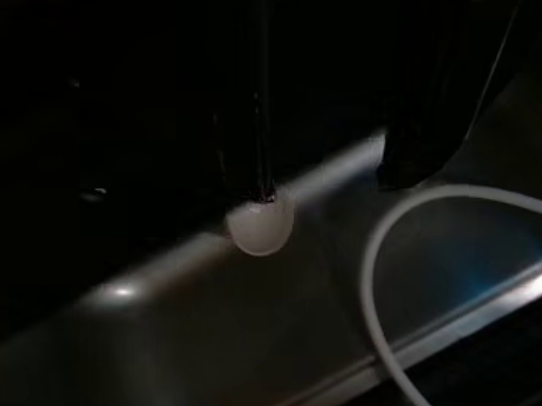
**Work out how far the spot at pixel (x=128, y=292) is from the camera's viewpoint. (Unit: cm) Number only.**
58.5

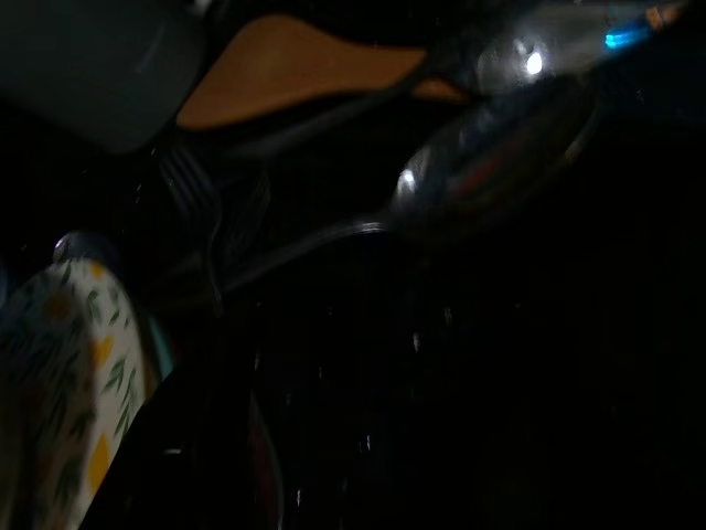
**Work out how far the spot at pixel (x=202, y=108) is from the camera's viewpoint. (Unit: cm) Number only.**
25.1

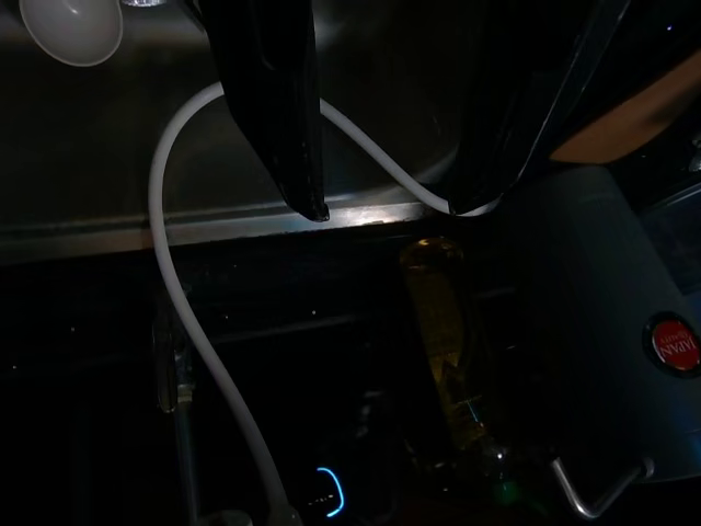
**Work out how far the spot at pixel (x=231, y=205) is from the camera's viewpoint. (Unit: cm) Number only.**
37.7

